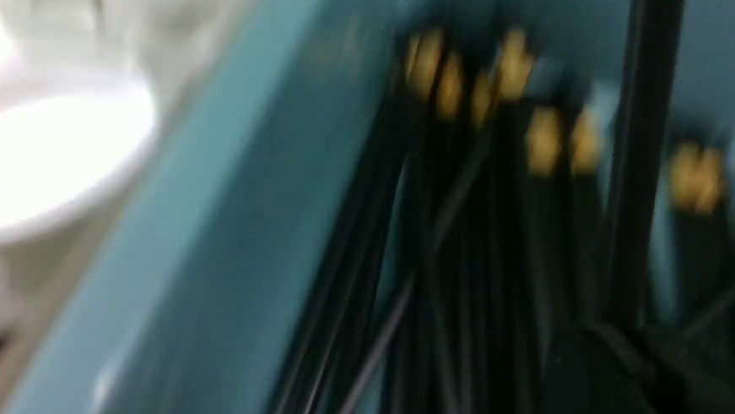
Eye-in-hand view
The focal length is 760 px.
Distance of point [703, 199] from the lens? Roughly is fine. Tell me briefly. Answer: It's roughly 26 cm from the lens.
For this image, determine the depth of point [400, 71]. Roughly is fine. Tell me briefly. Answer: Looks like 26 cm.
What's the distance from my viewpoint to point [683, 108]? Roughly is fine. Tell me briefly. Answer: The camera is 29 cm from point [683, 108].
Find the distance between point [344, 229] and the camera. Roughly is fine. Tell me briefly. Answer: 23 cm from the camera.
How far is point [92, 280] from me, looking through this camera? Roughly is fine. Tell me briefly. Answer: Around 13 cm.
